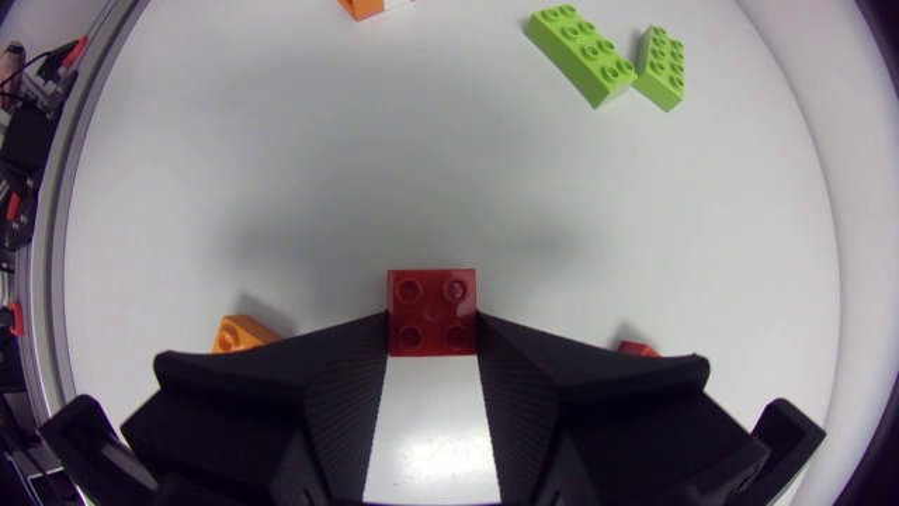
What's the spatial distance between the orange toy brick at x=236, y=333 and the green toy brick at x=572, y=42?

211mm.

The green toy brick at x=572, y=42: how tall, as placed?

23mm.

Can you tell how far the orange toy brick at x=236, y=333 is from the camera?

105mm.

